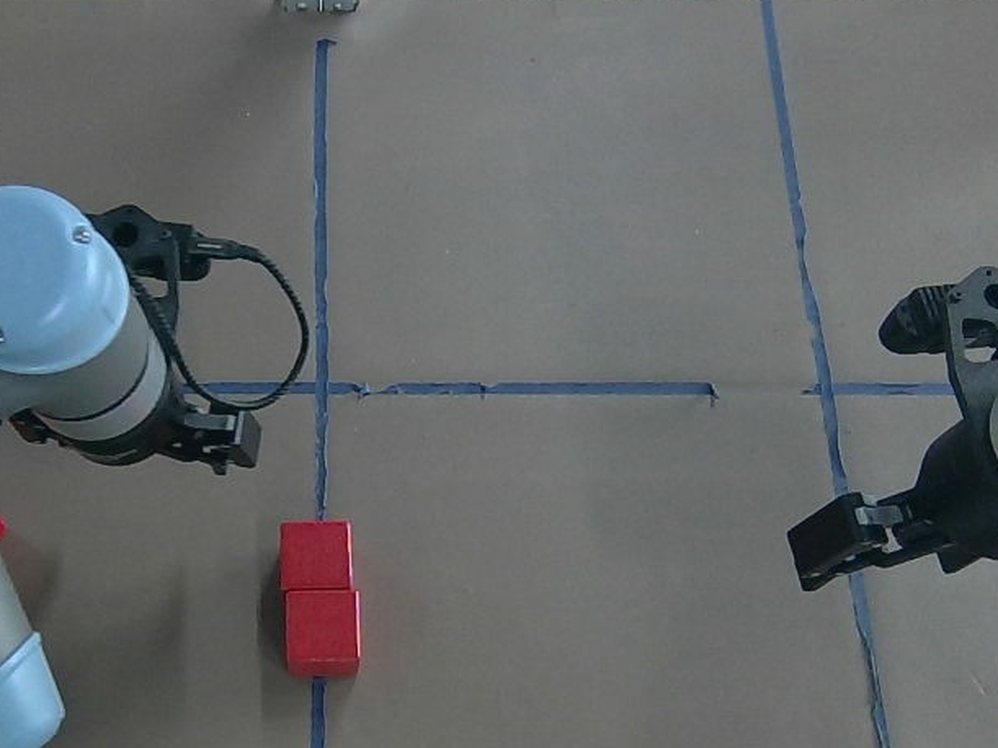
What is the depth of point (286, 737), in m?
0.80
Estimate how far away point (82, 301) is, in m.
0.47
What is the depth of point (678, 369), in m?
0.91
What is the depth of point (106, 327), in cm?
49.9
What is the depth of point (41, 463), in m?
0.87
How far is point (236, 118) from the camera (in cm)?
98.9
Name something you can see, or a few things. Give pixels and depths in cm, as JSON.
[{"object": "red block", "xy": [314, 552], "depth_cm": 79.5}, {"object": "red block from side", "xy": [322, 626], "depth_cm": 77.9}]
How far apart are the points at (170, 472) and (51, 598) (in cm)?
12.9
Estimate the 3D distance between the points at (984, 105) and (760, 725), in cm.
60.4
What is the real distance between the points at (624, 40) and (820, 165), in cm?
20.7
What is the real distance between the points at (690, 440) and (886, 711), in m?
0.24
